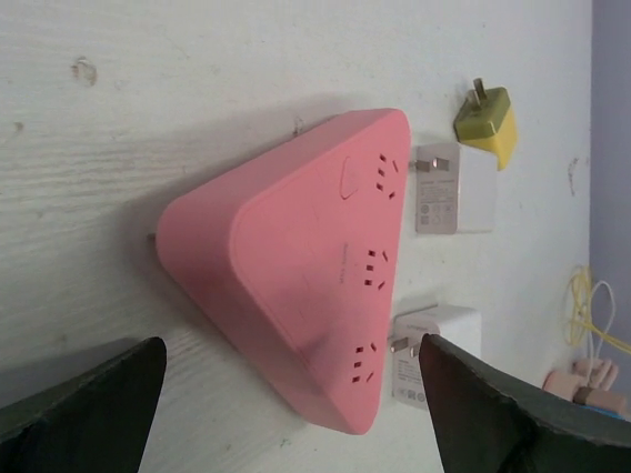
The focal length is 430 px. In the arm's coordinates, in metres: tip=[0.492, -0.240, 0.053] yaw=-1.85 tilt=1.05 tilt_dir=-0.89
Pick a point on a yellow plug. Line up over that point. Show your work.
Yellow plug: at (483, 124)
Going straight down, the gripper lands at: (293, 341)
Offset right in the picture ≈ 0.183 m
Offset up in the picture ≈ 0.114 m
Picture right, in the arm's axes = (cos(yaw), sin(yaw)) = (cos(-1.85), sin(-1.85)) = (-0.276, -0.961)
Picture up, in the arm's axes = (-sin(yaw), cos(yaw)) = (0.961, -0.276)
Move = offset right × picture right + offset up × picture up = 0.183 × (-0.276, -0.961) + 0.114 × (0.961, -0.276) = (0.059, -0.207) m
New position = tip + move = (0.492, -0.240) + (0.059, -0.207) = (0.551, -0.447) m
Length of the move = √(0.059² + (-0.207)²) = 0.215 m
Lined up before moving (within 0.02 m)? 0.215 ≥ 0.02, so no
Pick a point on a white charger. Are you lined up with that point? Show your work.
White charger: at (457, 174)
Going straight down, the gripper lands at: (293, 341)
Offset right in the picture ≈ 0.139 m
Offset up in the picture ≈ 0.075 m
Picture right, in the arm's axes = (cos(yaw), sin(yaw)) = (cos(-1.85), sin(-1.85)) = (-0.276, -0.961)
Picture up, in the arm's axes = (-sin(yaw), cos(yaw)) = (0.961, -0.276)
Move = offset right × picture right + offset up × picture up = 0.139 × (-0.276, -0.961) + 0.075 × (0.961, -0.276) = (0.034, -0.154) m
New position = tip + move = (0.492, -0.240) + (0.034, -0.154) = (0.526, -0.394) m
Length of the move = √(0.034² + (-0.154)²) = 0.158 m
Lined up (within 0.02 m)? 0.158 ≥ 0.02, so no
